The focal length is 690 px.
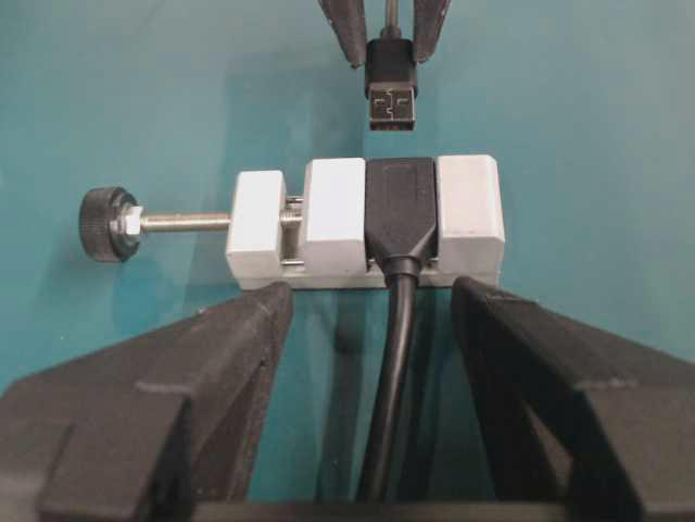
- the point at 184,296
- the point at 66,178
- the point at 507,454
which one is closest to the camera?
the point at 507,454

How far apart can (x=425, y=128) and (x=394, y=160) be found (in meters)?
0.044

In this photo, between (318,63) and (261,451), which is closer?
(261,451)

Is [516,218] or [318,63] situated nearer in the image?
[516,218]

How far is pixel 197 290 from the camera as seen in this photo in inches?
6.42

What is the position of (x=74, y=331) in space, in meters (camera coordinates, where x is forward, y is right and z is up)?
(0.160, -0.060, -0.017)

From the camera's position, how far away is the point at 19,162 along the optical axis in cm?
19.4

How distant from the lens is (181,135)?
19.4 cm

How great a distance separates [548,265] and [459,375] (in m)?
0.036

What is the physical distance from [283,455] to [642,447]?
8.4 cm

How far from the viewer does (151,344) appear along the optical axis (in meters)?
0.096

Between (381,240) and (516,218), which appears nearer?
(381,240)

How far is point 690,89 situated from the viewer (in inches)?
7.40

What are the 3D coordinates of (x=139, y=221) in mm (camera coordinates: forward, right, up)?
(155, -44, 8)

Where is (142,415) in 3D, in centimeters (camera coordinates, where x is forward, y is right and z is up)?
(7.3, -2.0, -1.7)

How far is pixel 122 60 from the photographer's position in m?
0.215

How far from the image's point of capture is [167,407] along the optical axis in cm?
7.5

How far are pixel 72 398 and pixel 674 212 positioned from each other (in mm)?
145

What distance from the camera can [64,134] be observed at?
199mm

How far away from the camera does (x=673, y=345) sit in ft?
0.481

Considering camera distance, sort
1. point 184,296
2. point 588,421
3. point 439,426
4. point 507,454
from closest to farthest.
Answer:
1. point 588,421
2. point 507,454
3. point 439,426
4. point 184,296

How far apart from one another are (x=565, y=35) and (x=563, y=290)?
3.54 inches

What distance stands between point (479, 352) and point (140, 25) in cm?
16.0
